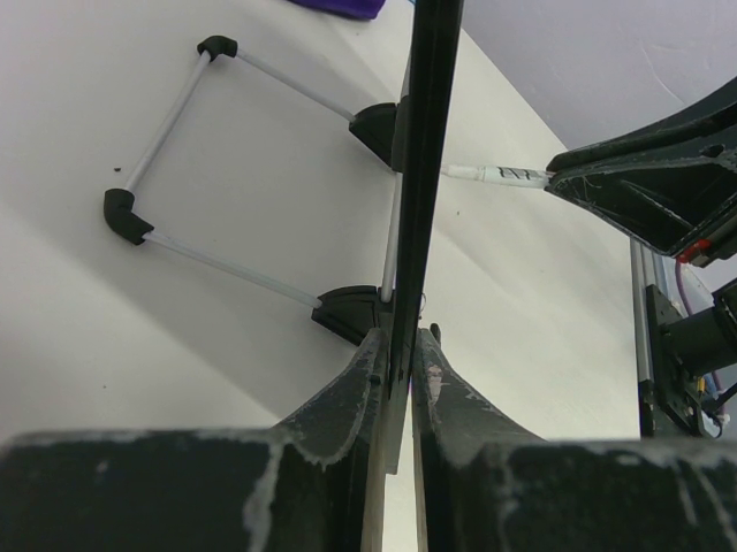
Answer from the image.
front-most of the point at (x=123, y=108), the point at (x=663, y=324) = point at (x=123, y=108)
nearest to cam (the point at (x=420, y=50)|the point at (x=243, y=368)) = point at (x=420, y=50)
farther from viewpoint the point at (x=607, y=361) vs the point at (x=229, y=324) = point at (x=607, y=361)
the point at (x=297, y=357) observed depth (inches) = 9.4
